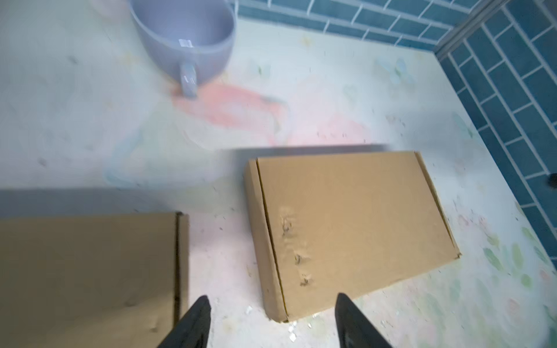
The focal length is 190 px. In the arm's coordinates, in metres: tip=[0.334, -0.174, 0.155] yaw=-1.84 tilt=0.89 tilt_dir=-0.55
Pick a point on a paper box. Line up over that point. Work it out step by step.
Paper box: pixel (352, 229)
Spot straight below the gripper: (227, 286)
Error right in the picture ≈ 0.140 m
Error up in the picture ≈ 0.057 m
Picture right, in the arm's axes = (cos(yaw), sin(yaw)) = (cos(-1.84), sin(-1.84)) = (-0.266, -0.964)
Picture up, in the arm's axes = (-sin(yaw), cos(yaw)) = (0.964, -0.266)
Move = error right * picture right + error up * picture up = 0.140 * (-0.266, -0.964) + 0.057 * (0.964, -0.266) = (0.018, -0.150) m
New position = tip + move = (0.334, -0.174) + (0.018, -0.150) = (0.352, -0.324) m
Length of the move = sqrt(0.018^2 + (-0.150)^2) = 0.151 m
Lined up already (within 0.02 m)? 0.151 >= 0.02, so no
